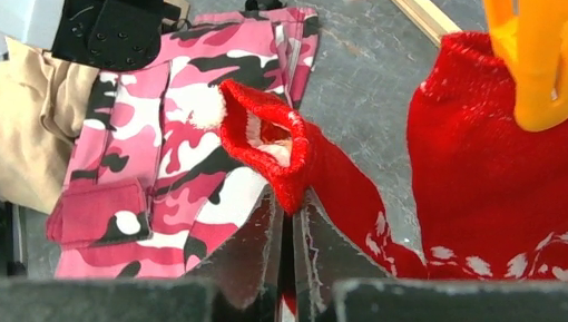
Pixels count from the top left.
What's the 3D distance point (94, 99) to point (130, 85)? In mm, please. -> 44 mm
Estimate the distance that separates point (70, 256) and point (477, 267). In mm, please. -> 412 mm
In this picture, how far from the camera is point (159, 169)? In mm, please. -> 498 mm
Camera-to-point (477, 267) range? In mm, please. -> 200 mm
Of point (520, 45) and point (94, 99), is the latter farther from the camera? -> yes
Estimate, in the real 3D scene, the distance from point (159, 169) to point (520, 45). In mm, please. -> 425 mm
